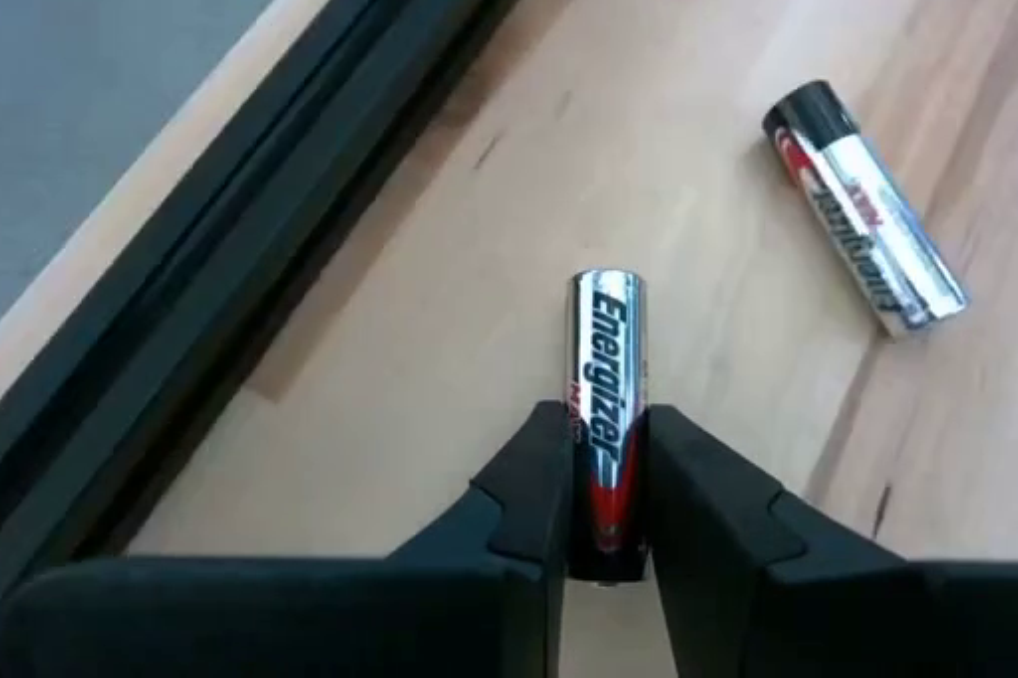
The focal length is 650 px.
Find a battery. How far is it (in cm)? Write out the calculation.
Position in the image: (842, 173)
Endpoints: (789, 96), (933, 323)
Size in the image = sqrt((933 - 789)**2 + (323 - 96)**2) = 269 px
Real size ~ 4.5 cm
Depth = focal length * real size / size in the image = 650 * 4.5 / 269 = 10.9 cm
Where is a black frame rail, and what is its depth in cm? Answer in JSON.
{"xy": [36, 502], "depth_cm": 9.2}
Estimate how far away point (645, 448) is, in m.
0.094
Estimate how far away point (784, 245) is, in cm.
11.8
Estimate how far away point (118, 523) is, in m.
0.099
